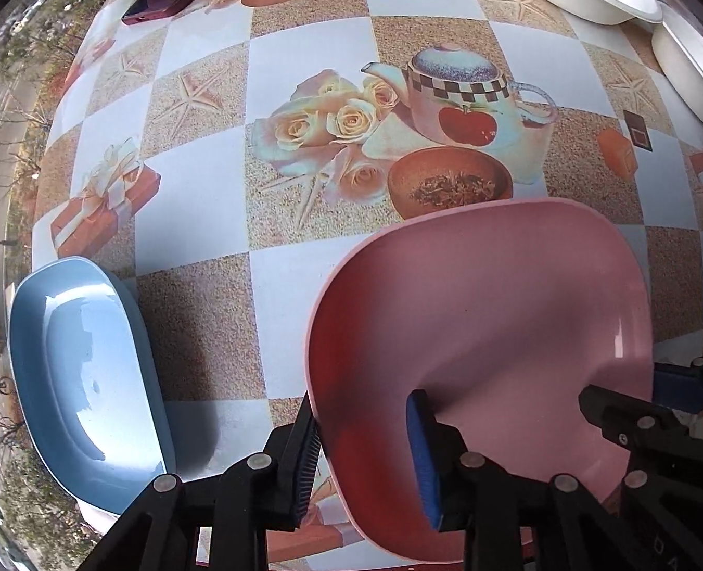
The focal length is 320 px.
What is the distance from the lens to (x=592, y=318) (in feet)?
0.42

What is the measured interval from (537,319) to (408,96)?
119 millimetres

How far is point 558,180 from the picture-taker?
0.394ft

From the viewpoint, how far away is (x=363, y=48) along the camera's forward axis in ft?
0.42

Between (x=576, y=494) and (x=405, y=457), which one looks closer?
(x=576, y=494)

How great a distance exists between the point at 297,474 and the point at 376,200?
0.341 feet

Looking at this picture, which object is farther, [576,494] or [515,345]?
[515,345]

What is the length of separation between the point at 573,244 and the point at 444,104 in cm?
8.5

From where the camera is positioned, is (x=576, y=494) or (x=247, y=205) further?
(x=247, y=205)

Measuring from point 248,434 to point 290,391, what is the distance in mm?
31

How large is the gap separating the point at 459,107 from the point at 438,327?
0.332 feet

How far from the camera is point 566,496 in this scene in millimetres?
57

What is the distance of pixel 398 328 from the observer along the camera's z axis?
13.2 cm

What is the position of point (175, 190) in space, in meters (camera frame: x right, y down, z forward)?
(-0.085, -0.048, 0.135)

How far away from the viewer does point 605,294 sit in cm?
12.3

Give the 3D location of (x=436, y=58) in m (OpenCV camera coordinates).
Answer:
(0.040, -0.113, 0.125)

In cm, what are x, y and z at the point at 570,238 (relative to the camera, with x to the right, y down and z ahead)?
(9.5, -2.3, 11.5)

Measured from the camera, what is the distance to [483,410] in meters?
0.13

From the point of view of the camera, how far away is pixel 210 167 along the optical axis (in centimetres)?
13.4

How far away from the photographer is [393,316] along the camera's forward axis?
0.431 feet

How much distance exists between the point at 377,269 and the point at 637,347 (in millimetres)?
142
